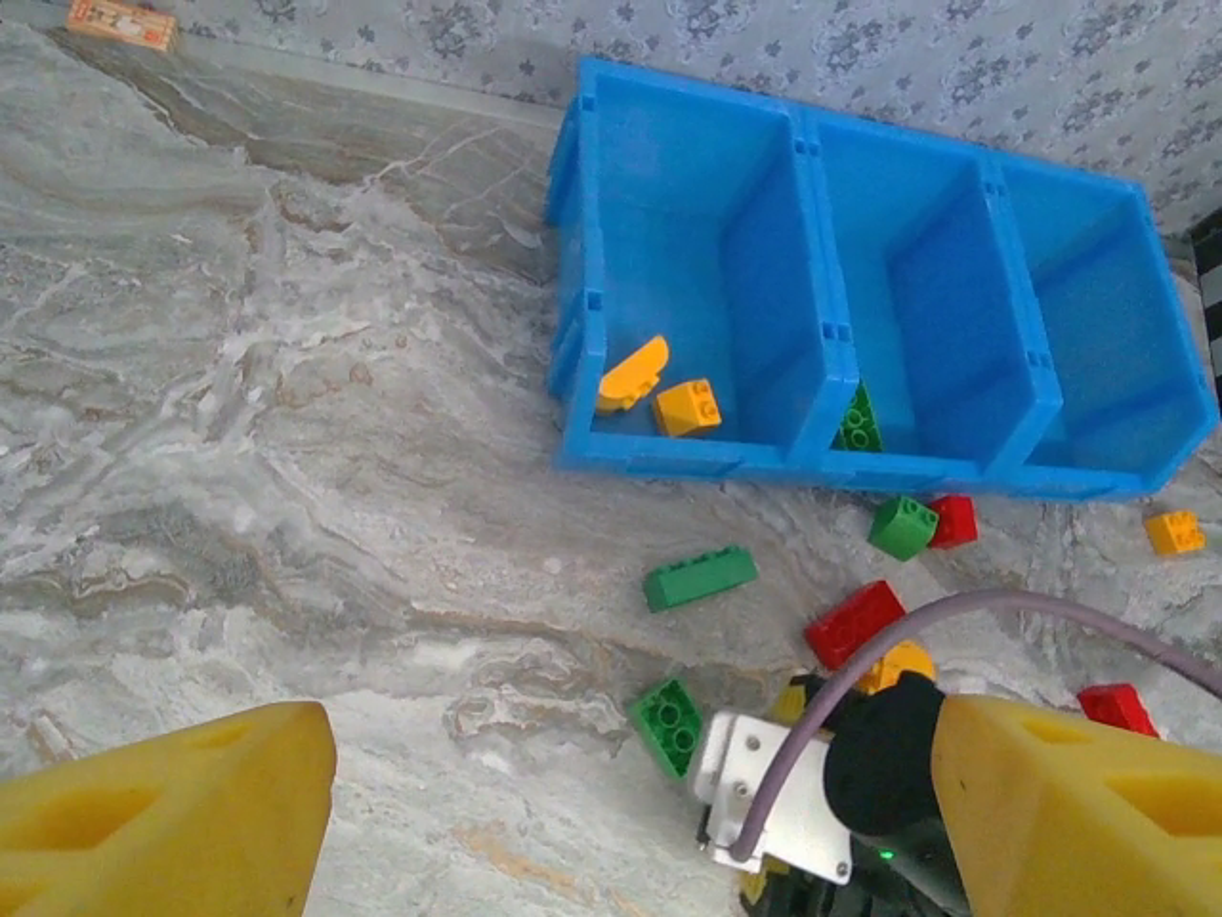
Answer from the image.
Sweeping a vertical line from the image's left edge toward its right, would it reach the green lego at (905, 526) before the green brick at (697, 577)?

No.

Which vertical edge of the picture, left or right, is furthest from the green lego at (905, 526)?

Left.

